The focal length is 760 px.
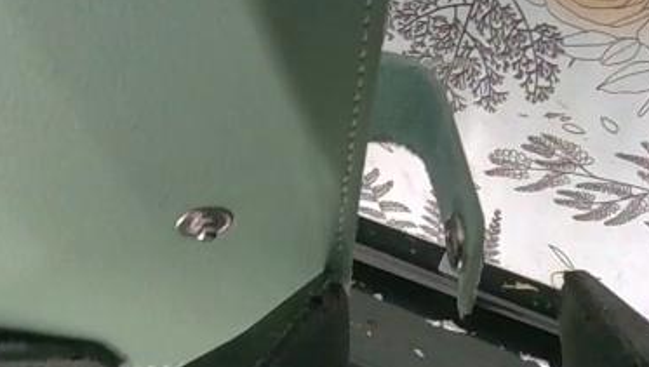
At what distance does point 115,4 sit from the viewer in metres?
0.092

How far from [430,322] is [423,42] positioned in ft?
0.355

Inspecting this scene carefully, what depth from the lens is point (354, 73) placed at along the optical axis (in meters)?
0.104

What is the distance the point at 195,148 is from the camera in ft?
0.373

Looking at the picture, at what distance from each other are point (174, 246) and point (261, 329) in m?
0.026

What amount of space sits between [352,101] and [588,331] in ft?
0.164

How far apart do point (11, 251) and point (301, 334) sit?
5.1 cm

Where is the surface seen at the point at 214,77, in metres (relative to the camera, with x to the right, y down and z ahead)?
(-0.014, -0.014, 0.102)

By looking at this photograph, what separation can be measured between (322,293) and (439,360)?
162 millimetres

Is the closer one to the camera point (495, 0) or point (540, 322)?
point (495, 0)

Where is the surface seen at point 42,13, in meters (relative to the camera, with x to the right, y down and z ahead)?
(-0.032, -0.020, 0.093)

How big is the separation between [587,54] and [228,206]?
10.6 cm

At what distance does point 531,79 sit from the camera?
195 mm

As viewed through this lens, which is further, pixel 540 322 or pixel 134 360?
pixel 540 322

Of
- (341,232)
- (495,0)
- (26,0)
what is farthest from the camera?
(495,0)

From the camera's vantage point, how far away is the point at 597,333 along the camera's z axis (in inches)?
4.04

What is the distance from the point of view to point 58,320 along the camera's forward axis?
14.6cm

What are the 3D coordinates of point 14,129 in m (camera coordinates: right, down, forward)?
(-0.041, -0.007, 0.109)

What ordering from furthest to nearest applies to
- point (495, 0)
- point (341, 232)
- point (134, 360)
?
point (495, 0)
point (134, 360)
point (341, 232)

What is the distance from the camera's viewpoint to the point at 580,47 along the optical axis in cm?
18.3

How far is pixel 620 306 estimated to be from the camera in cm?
11.3

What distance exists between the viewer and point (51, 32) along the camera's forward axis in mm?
96
